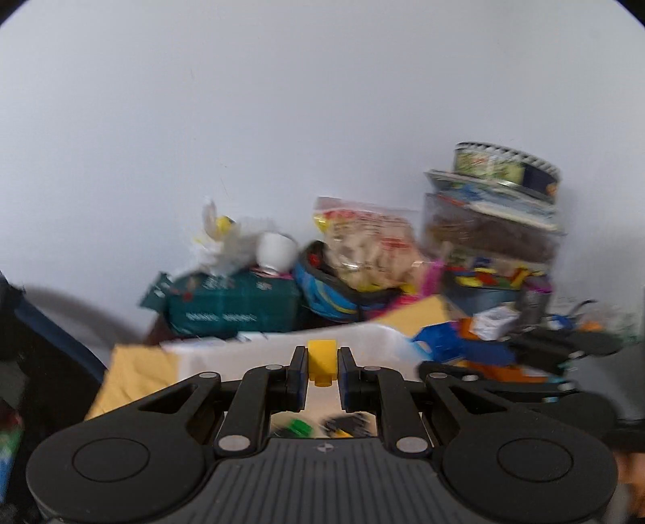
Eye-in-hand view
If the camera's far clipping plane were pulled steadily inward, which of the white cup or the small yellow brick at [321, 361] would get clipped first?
the white cup
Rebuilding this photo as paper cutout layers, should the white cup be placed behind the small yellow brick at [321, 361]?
yes
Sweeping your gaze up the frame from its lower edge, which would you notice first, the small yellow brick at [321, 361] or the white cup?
the small yellow brick
